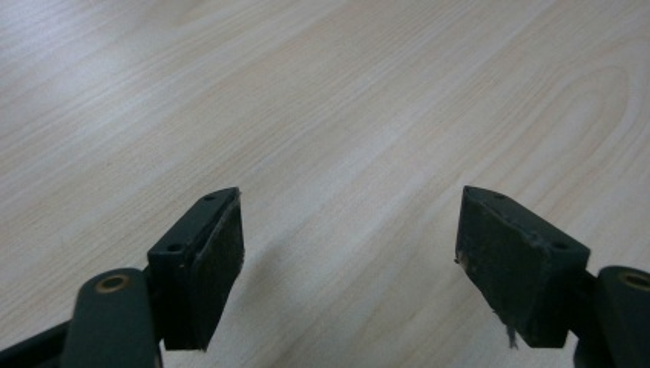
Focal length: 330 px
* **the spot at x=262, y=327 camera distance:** 4.2 in
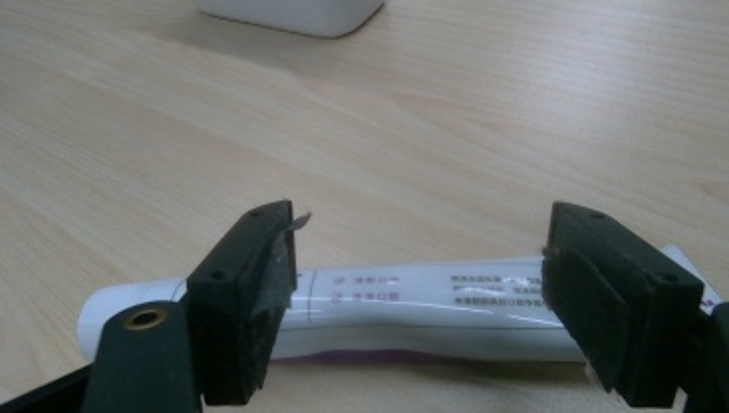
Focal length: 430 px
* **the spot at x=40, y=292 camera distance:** 7.4 in
